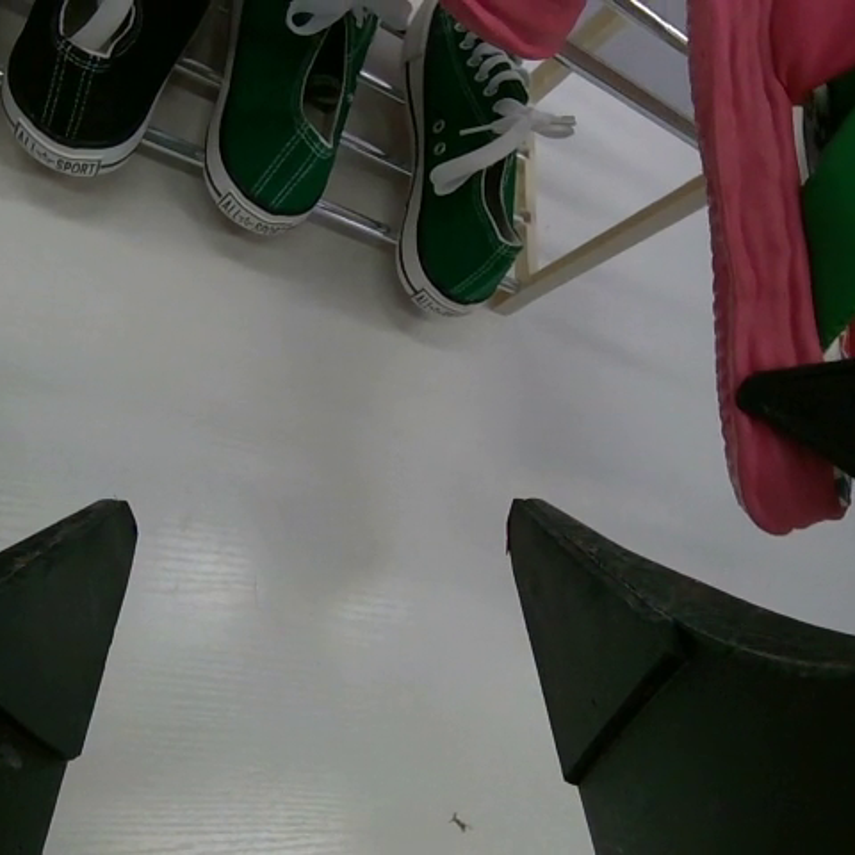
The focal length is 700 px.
Is less or more of the black sneaker at (89, 61) found on the photo's left half than on its right half?
Answer: more
From the viewpoint of someone looking back toward the camera, is the pink-rimmed flip-flop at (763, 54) on their left or right?
Answer: left
If a robot used the pink-rimmed flip-flop's position as its estimate of where the green sneaker at (474, 116) is, which way would that estimate be off in the image, right or left?
Answer: right
To start with the rightmost of the two items in the image, which should the arm pick up, the green sneaker at (474, 116) or the black sneaker at (89, 61)?
Answer: the green sneaker
If pixel size alone were used to judge real size, would that method underestimate or overestimate the green sneaker at (474, 116) relative to the black sneaker at (89, 61)?
Answer: underestimate
